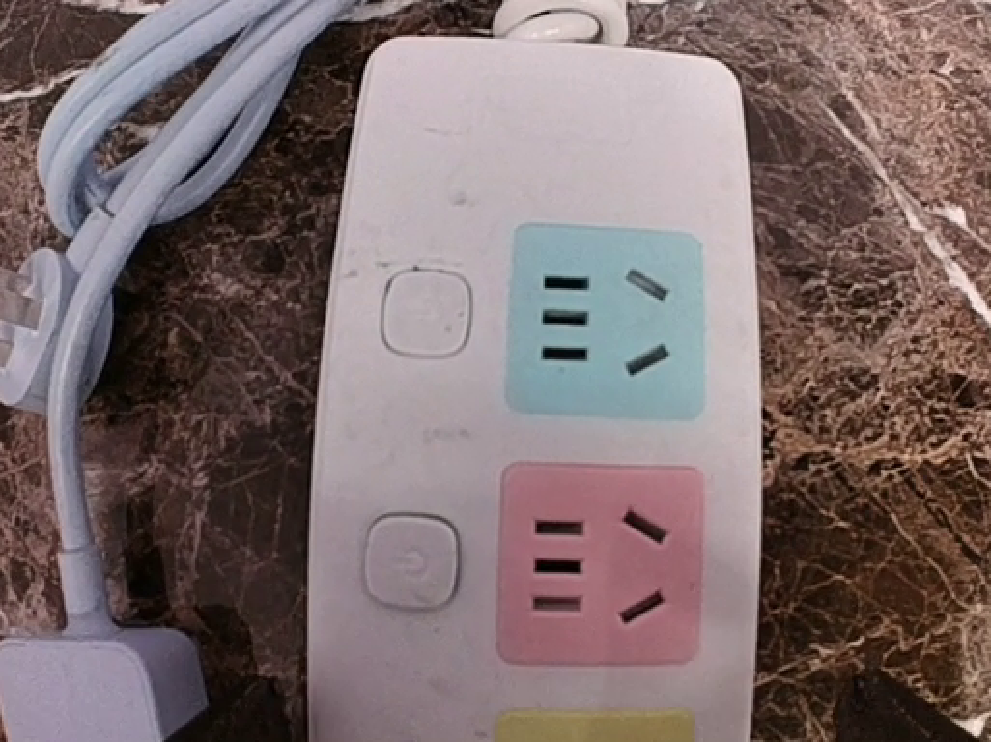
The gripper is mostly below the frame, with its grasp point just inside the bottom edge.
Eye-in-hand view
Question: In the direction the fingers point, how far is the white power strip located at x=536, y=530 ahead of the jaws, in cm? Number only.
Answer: 2.4

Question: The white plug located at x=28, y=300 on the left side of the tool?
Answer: yes

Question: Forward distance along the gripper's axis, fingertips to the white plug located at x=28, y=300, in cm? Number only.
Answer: 4.4

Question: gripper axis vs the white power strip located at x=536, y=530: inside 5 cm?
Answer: yes

